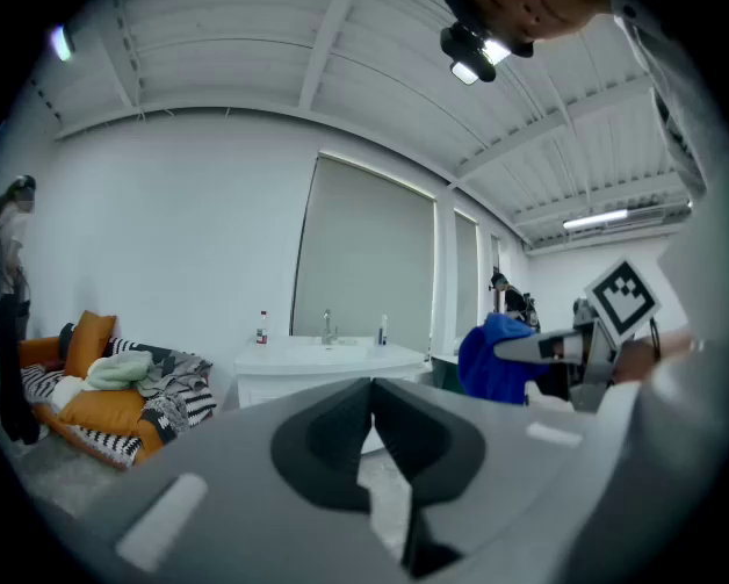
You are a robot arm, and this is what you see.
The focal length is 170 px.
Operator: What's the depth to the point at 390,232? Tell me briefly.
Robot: The depth is 5.7 feet.
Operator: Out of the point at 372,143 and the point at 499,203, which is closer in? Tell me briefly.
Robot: Looks like the point at 372,143.
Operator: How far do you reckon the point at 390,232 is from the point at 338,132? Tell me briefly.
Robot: Around 3.9 feet, point to point.
